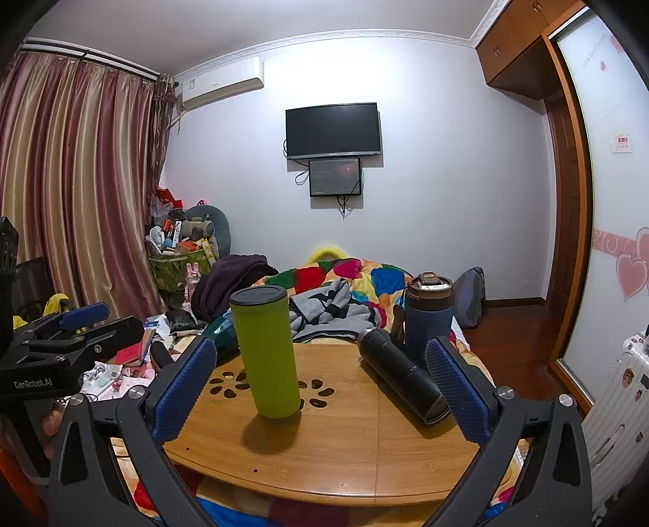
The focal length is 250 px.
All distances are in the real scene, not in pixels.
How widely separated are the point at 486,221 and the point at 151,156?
313.7cm

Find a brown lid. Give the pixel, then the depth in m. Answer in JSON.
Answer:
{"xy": [430, 293], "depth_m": 0.333}

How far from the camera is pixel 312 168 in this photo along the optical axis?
1.865 meters

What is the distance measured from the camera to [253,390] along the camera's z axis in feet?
0.935

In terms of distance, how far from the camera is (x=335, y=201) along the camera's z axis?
1.972m

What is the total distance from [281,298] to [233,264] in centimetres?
96.6

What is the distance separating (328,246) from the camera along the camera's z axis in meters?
2.081

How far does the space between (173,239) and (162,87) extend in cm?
163.9

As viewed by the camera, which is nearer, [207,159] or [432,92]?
[432,92]

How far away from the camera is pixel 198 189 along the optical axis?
2.123m

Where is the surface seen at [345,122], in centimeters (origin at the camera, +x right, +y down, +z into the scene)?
(21.1, -116.6, 172.4)

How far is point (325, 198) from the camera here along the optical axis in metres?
1.979

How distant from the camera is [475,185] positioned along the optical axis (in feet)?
5.634

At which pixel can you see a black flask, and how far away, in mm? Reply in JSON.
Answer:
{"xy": [400, 374], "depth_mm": 310}

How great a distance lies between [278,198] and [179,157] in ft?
3.959

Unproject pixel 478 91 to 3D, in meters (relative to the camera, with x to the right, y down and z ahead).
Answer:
(1.432, -1.594, 1.459)

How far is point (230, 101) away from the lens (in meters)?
1.863

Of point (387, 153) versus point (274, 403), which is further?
point (387, 153)

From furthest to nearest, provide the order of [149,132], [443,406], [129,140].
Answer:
[149,132], [129,140], [443,406]
